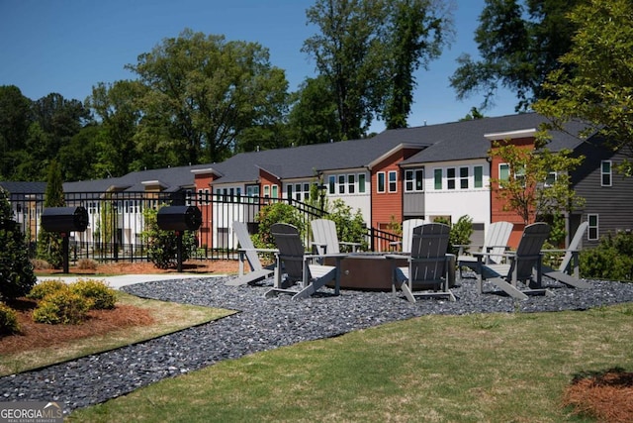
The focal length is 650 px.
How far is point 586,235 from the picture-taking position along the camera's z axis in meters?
32.8

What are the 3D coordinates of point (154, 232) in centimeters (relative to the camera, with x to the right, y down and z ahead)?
(-406, 52, 1622)

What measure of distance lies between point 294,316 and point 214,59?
191 ft

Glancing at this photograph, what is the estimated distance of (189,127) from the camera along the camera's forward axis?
64.1 m

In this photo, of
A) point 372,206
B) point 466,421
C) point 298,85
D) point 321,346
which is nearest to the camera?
point 466,421

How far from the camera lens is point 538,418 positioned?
4680mm

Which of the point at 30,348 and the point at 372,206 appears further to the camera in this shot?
the point at 372,206

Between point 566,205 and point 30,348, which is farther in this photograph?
point 566,205

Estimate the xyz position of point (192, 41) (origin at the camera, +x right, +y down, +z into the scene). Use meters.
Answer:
(-12.32, -16.88, 64.12)

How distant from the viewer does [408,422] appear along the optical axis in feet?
15.3

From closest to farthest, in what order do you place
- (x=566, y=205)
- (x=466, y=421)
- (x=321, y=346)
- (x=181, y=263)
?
(x=466, y=421) < (x=321, y=346) < (x=181, y=263) < (x=566, y=205)

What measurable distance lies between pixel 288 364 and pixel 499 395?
6.78 ft

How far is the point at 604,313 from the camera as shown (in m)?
9.01

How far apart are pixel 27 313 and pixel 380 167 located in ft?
109

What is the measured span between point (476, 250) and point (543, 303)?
22178 millimetres

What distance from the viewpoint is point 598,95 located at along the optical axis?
577 centimetres

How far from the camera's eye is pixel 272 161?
4959cm

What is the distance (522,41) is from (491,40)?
2.67 m

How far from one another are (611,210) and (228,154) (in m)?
47.7

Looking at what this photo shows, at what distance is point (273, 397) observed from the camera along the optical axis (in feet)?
17.2

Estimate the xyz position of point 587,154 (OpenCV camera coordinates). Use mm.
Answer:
(13867, -2941, 33125)

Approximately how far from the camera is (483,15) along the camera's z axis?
55.6 m

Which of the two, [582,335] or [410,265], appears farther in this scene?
[410,265]
